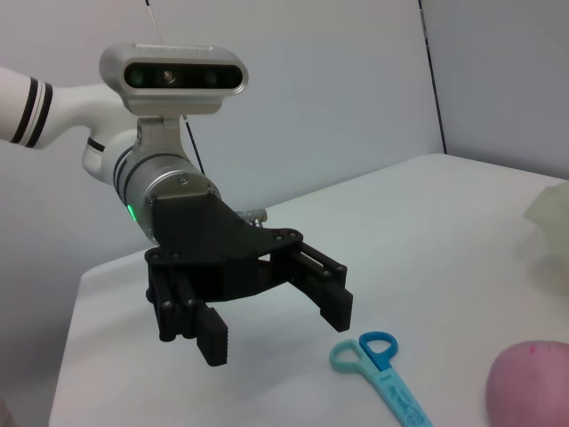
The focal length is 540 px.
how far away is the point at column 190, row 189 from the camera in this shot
0.342m.
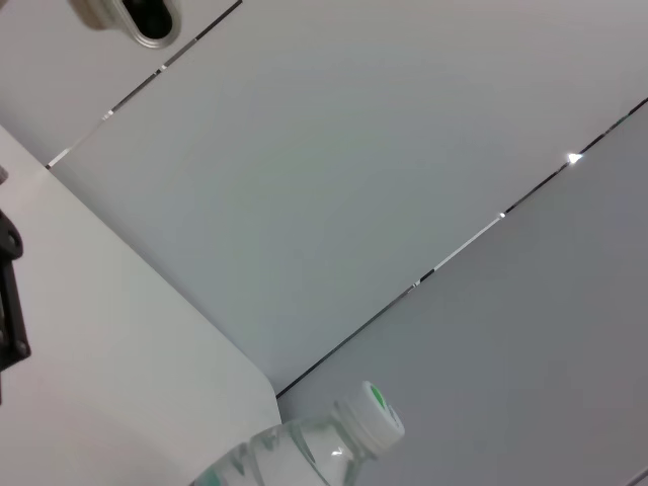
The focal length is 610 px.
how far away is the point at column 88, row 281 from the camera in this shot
0.549m.
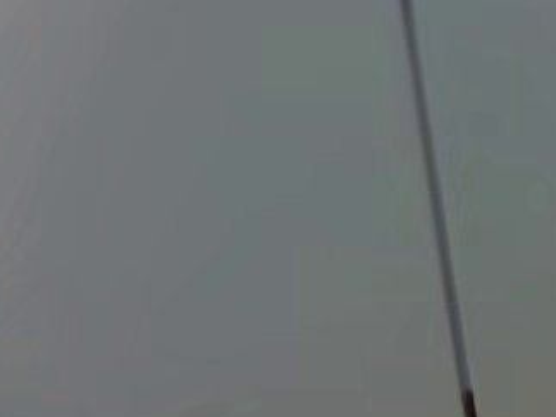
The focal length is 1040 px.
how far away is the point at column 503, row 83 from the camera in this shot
0.419m.
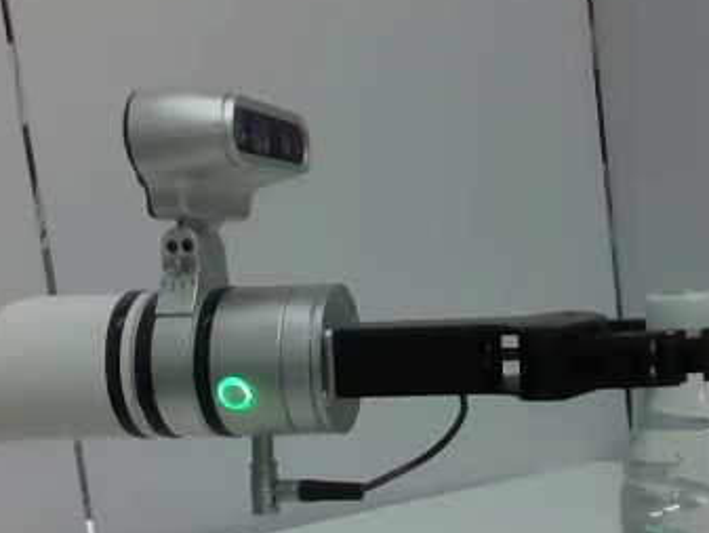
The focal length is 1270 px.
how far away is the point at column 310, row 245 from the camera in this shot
0.877m.
